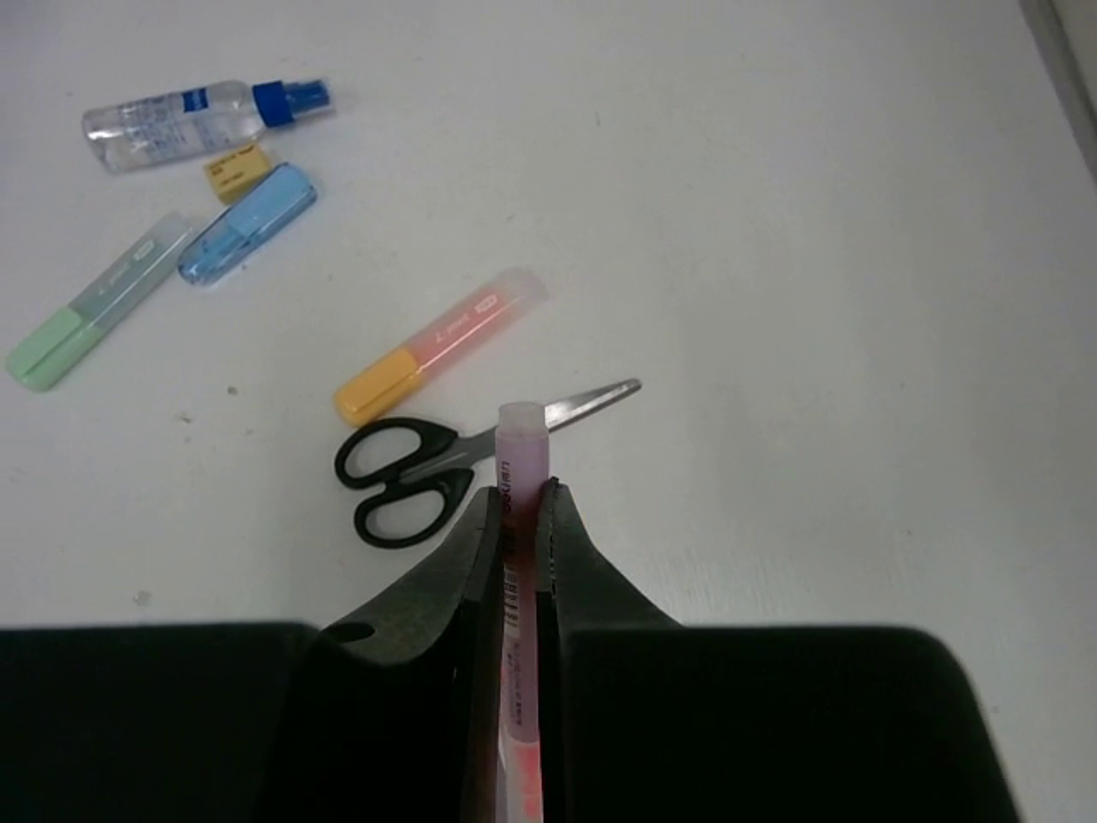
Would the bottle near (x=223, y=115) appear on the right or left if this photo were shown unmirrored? Left.
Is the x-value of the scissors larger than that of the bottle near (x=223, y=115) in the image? Yes.
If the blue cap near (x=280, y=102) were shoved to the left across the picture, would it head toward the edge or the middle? The edge.
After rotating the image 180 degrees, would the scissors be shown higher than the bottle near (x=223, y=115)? Yes.
